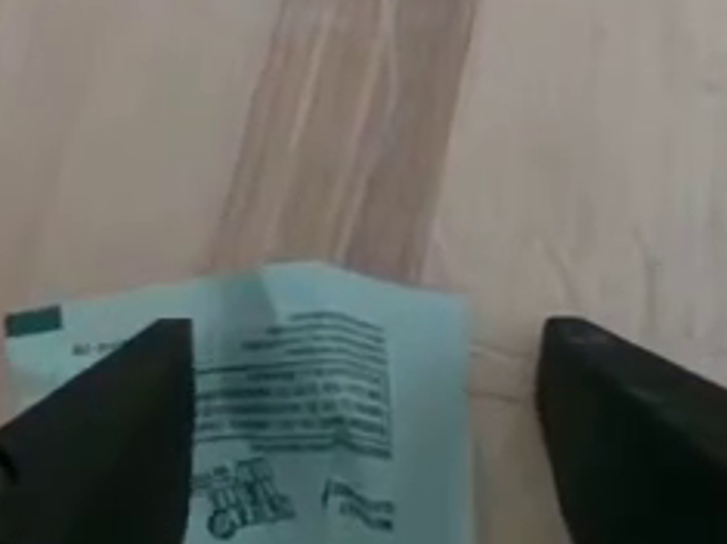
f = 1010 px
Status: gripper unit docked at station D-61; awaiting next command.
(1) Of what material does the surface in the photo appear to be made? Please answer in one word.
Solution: Wood
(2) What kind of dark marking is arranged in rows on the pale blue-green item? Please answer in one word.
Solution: Text
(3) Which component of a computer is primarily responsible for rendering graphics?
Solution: The graphics processing unit
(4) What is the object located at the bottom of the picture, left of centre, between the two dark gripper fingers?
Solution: It is a pale blue-green packet with dark printing on it.
(5) I want to know how far the creased packet @ (310, 421) is from the camera.
Solution: 11.3 cm.
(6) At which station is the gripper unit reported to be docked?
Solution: Station D-61
